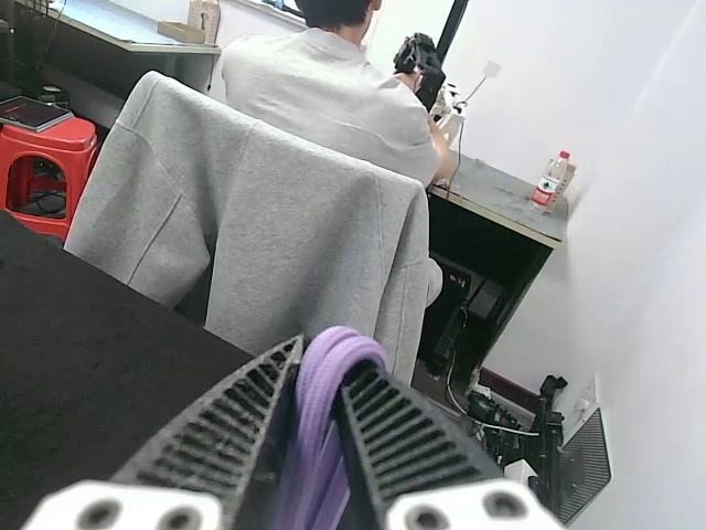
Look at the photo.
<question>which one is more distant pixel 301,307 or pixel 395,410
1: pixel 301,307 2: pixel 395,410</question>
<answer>1: pixel 301,307</answer>
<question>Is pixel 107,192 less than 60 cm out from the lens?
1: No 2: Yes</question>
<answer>1: No</answer>
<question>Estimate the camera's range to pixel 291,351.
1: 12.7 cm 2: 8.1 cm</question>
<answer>1: 12.7 cm</answer>
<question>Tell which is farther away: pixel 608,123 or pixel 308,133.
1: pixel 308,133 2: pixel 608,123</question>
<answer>2: pixel 608,123</answer>
